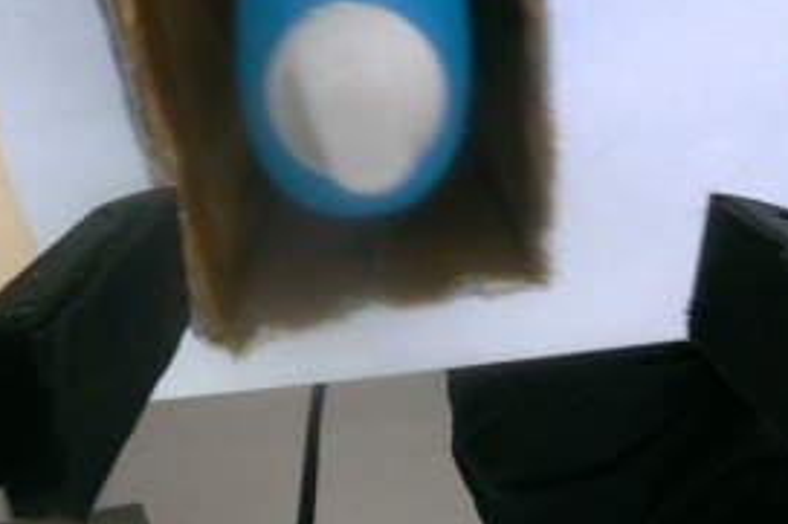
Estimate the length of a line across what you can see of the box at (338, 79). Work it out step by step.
Actual size: about 9.8 cm
Opposite edges: (131, 92), (545, 67)
Size in the image = sqrt((545 - 131)^2 + (92 - 67)^2) = 415 px
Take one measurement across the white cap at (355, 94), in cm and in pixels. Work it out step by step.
Actual size: about 3.2 cm
Opposite edges: (307, 163), (407, 21)
Size in the image = sqrt((407 - 307)^2 + (163 - 21)^2) = 174 px
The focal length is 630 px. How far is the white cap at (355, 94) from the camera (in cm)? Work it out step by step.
Depth = focal length * actual size / size in the image = 630 * 3.2 / 174 = 11.6 cm
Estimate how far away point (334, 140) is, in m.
0.12
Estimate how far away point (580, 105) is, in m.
0.32
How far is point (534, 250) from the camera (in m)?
0.17
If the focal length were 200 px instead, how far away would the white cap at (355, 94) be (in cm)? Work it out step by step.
Depth = focal length * actual size / size in the image = 200 * 3.2 / 174 = 3.7 cm
